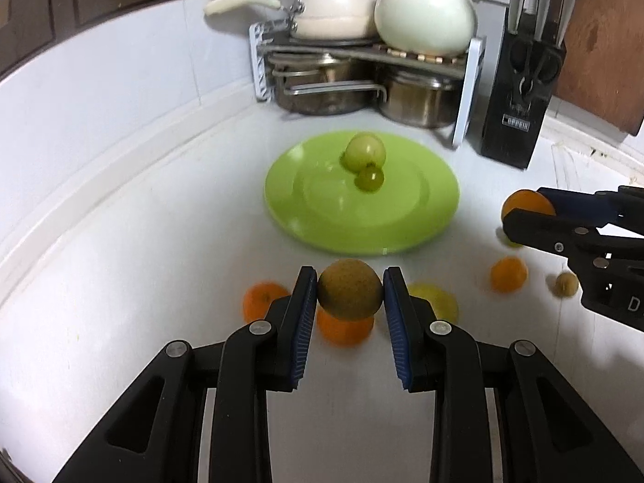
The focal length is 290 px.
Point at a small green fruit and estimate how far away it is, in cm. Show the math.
Pixel: (369, 179)
Edges: (362, 191), (378, 167)
Apparent span = sqrt((378 - 362)**2 + (191 - 167)**2) = 29 px
Physical span ~ 3.2 cm
Distance from the camera = focal length * physical span / apparent span = 290 * 3.2 / 29 = 32.0 cm
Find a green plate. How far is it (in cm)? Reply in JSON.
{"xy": [399, 231], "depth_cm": 27.1}
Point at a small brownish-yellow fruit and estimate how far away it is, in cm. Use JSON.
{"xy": [350, 289], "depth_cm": 10.9}
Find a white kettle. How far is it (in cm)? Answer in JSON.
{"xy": [425, 11], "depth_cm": 29.9}
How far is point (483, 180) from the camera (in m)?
0.357
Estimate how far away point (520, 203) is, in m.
0.141
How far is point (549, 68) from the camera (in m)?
0.263
